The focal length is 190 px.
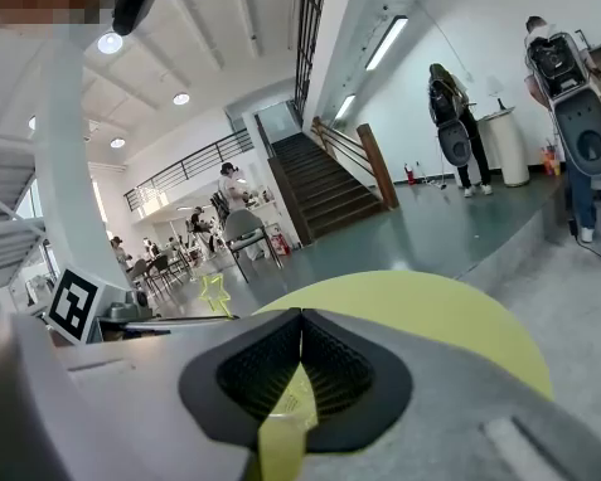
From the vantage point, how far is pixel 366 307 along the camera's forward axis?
0.386 meters

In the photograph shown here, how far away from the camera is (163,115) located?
17.337 feet

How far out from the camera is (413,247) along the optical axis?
52.32 inches

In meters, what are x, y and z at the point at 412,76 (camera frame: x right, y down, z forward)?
(1.752, -2.504, 2.045)

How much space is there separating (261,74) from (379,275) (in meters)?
7.763

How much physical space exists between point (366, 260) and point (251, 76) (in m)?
7.363

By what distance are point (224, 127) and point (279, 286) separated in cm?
647.6

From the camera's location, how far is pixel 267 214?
8.571ft

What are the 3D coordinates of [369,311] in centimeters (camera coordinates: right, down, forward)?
(13.9, 14.8, 37.1)

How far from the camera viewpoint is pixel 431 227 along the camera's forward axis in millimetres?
1466

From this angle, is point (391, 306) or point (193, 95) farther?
point (193, 95)

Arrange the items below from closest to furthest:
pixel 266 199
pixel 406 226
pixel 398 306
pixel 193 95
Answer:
pixel 398 306, pixel 406 226, pixel 266 199, pixel 193 95

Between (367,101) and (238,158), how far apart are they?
424.8cm

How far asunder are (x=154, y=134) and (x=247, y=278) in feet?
23.780

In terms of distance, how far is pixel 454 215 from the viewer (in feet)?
4.669

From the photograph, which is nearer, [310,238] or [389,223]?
[389,223]

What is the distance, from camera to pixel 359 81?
3077 mm

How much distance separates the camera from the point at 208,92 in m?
5.245

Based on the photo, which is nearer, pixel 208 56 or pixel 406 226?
pixel 406 226

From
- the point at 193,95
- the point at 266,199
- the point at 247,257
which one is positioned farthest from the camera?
the point at 193,95

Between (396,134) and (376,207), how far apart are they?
1950mm

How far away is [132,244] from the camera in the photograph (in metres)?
5.780

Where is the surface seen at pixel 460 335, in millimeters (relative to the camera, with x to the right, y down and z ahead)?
(226, 144, 215)
